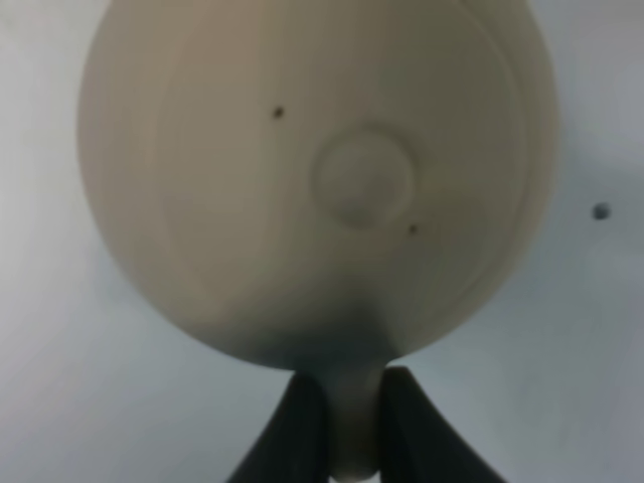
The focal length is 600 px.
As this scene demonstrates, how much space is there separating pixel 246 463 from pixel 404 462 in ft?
0.074

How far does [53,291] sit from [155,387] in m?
0.042

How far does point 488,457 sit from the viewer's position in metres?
0.226

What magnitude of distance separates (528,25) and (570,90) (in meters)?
0.026

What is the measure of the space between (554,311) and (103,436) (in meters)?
0.157

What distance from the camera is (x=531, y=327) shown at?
0.218 m

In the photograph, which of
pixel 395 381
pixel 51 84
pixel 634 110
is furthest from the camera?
pixel 634 110

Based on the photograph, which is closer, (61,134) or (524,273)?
(61,134)

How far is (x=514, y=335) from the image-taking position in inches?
8.53

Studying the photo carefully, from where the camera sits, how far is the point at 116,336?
0.586 feet

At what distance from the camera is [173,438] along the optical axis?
0.626 feet

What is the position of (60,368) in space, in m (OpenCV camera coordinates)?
(-0.074, 0.035, 0.176)

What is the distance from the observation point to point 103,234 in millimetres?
166

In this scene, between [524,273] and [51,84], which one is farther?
[524,273]

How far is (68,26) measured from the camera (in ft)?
0.522

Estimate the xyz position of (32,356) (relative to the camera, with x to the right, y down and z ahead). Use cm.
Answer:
(-8.1, 3.1, 17.3)

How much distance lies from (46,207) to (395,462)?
0.394ft

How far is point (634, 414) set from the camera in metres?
0.240

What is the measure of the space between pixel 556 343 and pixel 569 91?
0.089 m

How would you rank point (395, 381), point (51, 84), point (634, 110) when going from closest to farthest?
1. point (395, 381)
2. point (51, 84)
3. point (634, 110)

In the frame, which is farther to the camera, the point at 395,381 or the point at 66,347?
the point at 66,347

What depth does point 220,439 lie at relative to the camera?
19.5cm

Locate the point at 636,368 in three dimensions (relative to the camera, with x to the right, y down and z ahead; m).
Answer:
(0.122, 0.047, 0.235)
